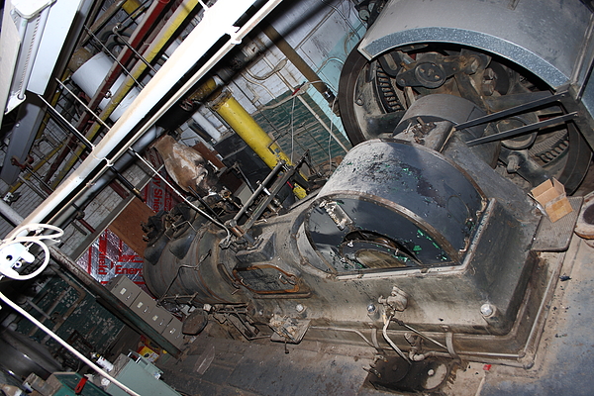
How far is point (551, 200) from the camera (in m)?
2.047
